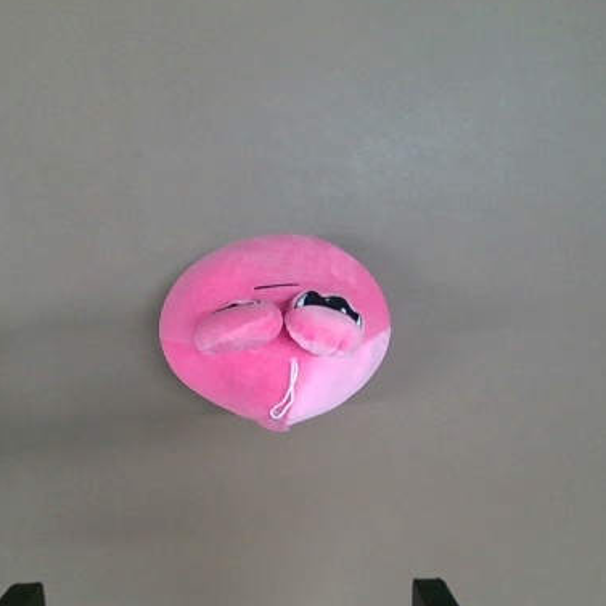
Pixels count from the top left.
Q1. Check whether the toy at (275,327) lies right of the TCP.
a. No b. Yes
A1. b. Yes

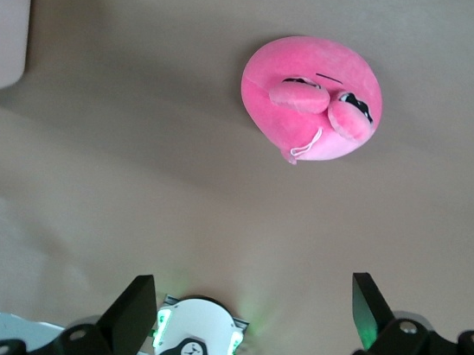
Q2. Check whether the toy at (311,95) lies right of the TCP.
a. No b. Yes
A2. b. Yes

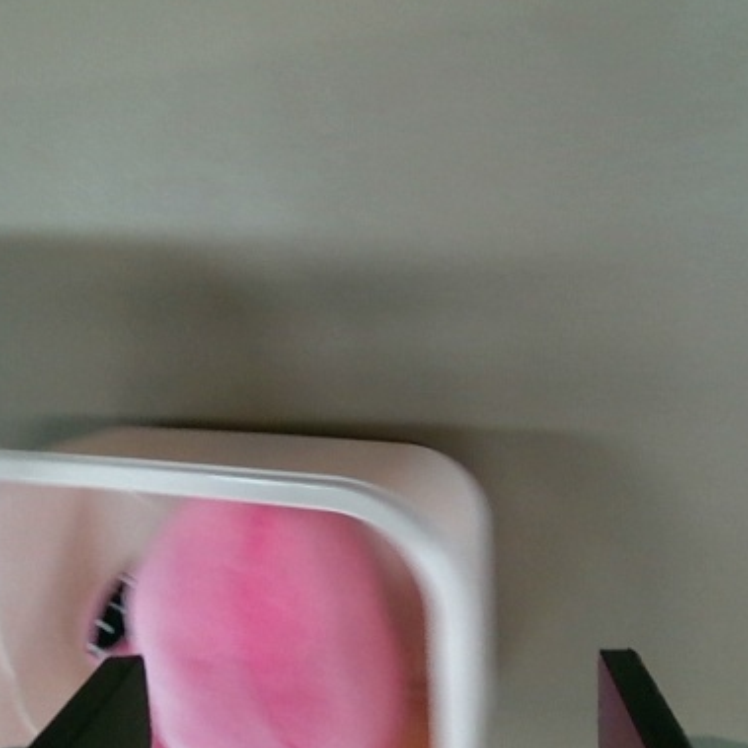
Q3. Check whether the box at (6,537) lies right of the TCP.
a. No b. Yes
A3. a. No

